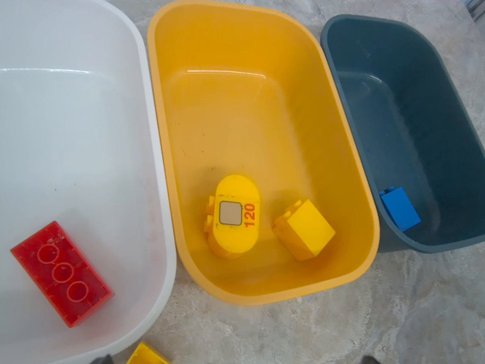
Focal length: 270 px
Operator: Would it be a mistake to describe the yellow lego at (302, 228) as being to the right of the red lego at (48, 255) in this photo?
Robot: no
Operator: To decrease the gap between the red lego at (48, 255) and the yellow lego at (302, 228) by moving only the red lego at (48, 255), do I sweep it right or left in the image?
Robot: right
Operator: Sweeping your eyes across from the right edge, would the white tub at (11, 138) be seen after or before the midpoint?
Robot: after
